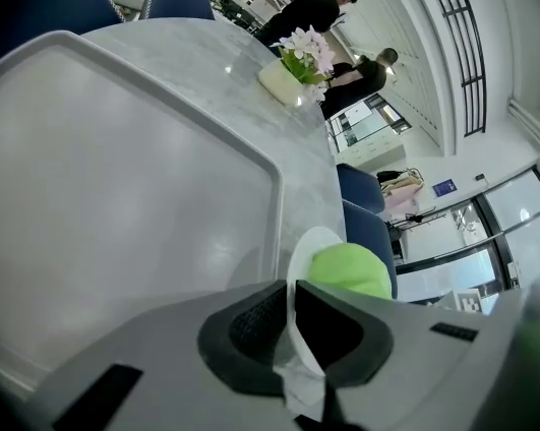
How far does the spot at column 212, row 245 sit from the spot at column 364, row 220, in cm? Number only.
43.7
How far does the spot at column 294, row 158 sit from the spot at column 159, row 247, in cm? Number only.
28.6
How far does the spot at column 251, row 238 sit from the spot at column 226, row 195, in cm? Number only.
5.3
Identify whichever of the spot at column 364, row 220 and the spot at column 226, row 195 lies farther from the camera.
spot at column 364, row 220
